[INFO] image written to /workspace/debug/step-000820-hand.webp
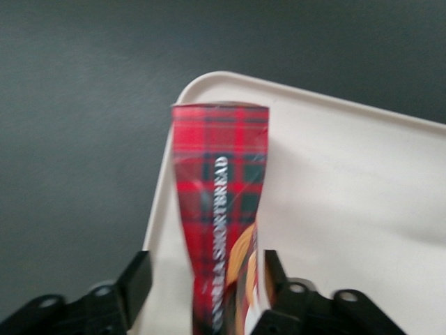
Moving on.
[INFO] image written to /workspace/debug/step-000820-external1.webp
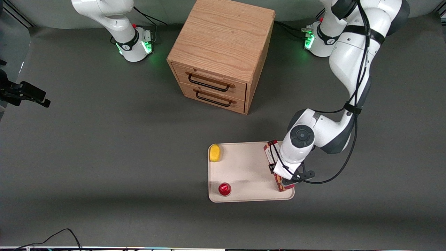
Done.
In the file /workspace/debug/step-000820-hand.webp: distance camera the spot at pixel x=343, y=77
21.4 centimeters
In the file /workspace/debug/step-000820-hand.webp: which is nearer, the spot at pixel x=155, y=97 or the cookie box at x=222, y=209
the cookie box at x=222, y=209
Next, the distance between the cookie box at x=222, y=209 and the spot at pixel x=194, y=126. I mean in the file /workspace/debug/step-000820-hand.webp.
3.5 centimeters
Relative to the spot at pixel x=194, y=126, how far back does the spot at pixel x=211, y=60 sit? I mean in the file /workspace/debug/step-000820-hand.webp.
10.7 centimeters
